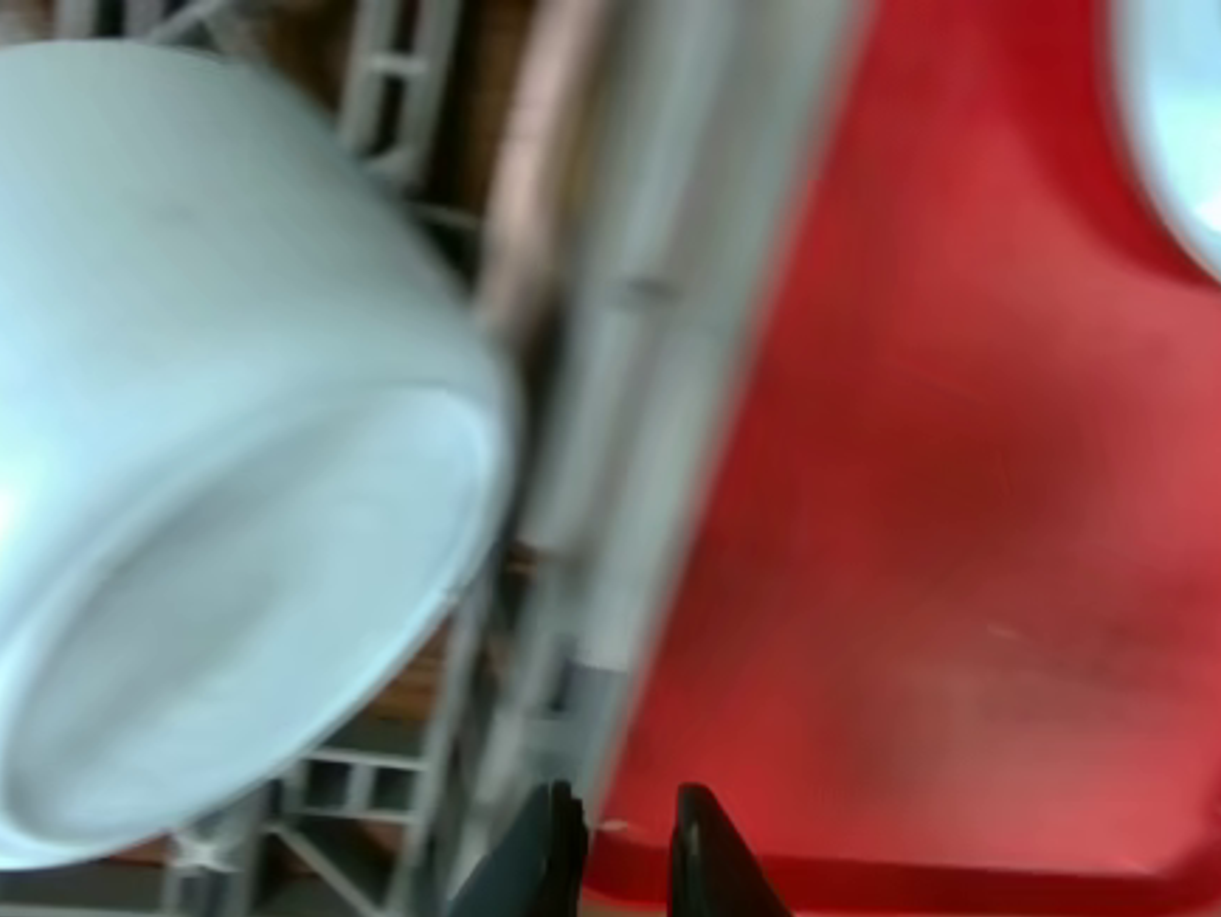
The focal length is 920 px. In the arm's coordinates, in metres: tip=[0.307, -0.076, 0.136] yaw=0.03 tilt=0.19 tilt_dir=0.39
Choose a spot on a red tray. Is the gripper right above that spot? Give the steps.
Red tray: pixel (1112, 516)
Going straight down, the gripper lands at: (561, 595)
Error right in the image ≈ 0.178 m
Error up in the image ≈ -0.038 m (as if seen from straight overhead; perspective puts the point's pixel above the landing spot)
Image right, in the arm's axes = (cos(yaw), sin(yaw)) = (cos(0.03), sin(0.03)) = (1.000, 0.030)
Image up, in the arm's axes = (-sin(yaw), cos(yaw)) = (-0.030, 1.000)
Move = error right × image right + error up × image up = 0.178 × (1.000, 0.030) + (-0.038) × (-0.030, 1.000) = (0.179, -0.033) m
Goal = tip + move = (0.307, -0.076) + (0.179, -0.033) = (0.486, -0.109) m
Distance to move = √(0.179² + (-0.033)²) = 0.182 m
Lined up (within 0.02 m)? 0.182 ≥ 0.02, so no
